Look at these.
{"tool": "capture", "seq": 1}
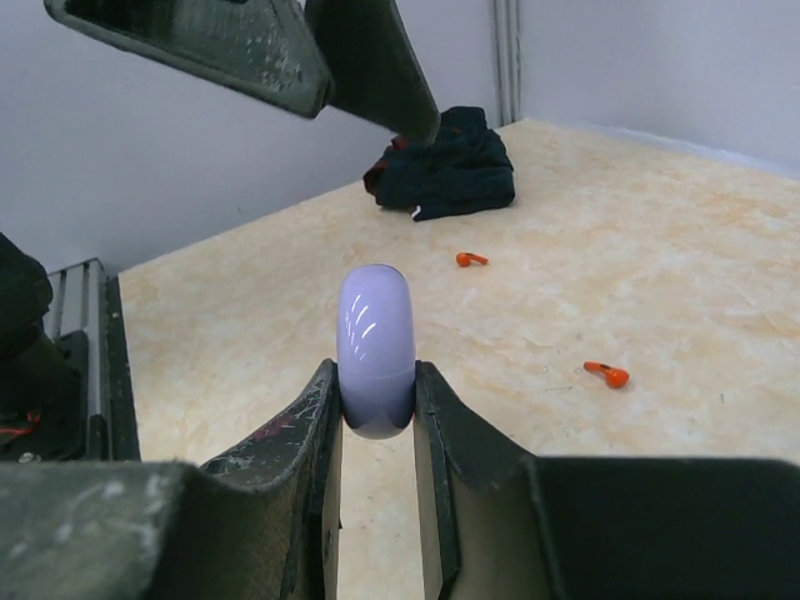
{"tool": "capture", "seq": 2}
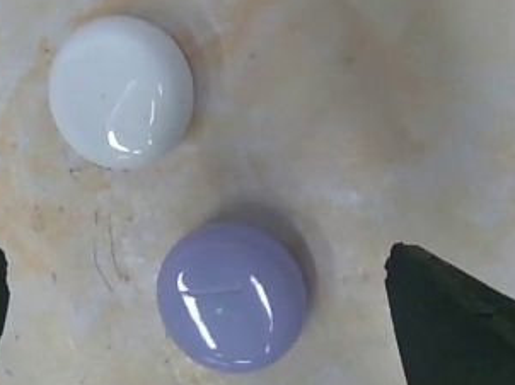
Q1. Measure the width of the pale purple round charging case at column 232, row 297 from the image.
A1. 48 millimeters

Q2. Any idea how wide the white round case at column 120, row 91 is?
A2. 49 millimeters

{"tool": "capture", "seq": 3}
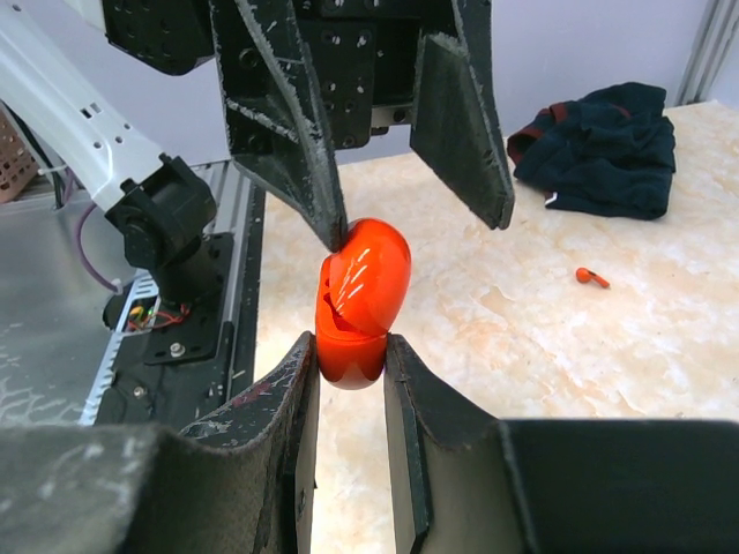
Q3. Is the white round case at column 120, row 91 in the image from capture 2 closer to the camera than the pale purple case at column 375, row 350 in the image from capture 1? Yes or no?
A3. no

